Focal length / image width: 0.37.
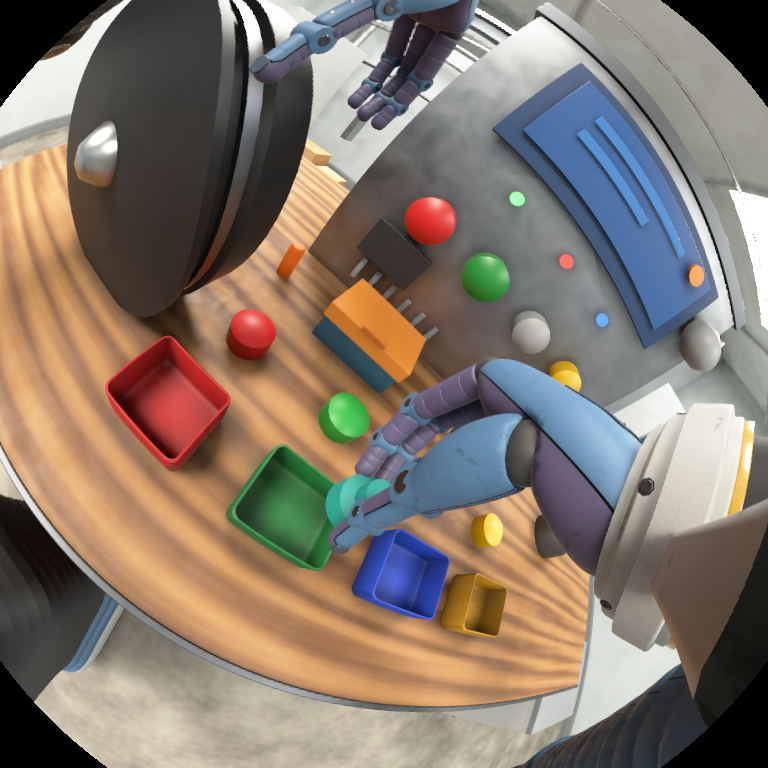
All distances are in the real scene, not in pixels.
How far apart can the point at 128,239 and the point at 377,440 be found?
0.278 m

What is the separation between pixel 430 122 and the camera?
0.964 feet

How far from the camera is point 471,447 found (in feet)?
0.286

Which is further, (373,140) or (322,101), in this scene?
(373,140)

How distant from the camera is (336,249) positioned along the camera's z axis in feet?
1.575

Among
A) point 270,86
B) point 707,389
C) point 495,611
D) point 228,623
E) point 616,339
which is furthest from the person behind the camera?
point 707,389

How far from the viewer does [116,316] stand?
22.1cm

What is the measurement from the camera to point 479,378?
4.79 inches

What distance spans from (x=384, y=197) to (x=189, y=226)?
0.353 m

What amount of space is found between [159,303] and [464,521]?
508 millimetres

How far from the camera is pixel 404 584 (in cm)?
30.1

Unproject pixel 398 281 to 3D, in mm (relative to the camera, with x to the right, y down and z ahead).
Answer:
(24, -170, 452)

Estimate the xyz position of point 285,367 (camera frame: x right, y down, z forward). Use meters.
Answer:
(-0.128, -0.021, 0.355)

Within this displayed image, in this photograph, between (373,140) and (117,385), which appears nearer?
(117,385)

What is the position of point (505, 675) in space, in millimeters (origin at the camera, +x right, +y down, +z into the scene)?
(226, 543, 294)

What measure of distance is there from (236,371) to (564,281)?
19.47 inches

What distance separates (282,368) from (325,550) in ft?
0.739

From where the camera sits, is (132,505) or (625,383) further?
(625,383)

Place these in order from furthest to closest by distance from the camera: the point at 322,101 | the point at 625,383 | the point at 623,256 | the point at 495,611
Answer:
the point at 322,101
the point at 625,383
the point at 495,611
the point at 623,256

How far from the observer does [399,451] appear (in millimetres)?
189

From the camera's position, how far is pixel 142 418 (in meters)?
0.208

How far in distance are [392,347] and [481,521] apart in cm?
32.1

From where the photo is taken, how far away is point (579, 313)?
39.5 cm
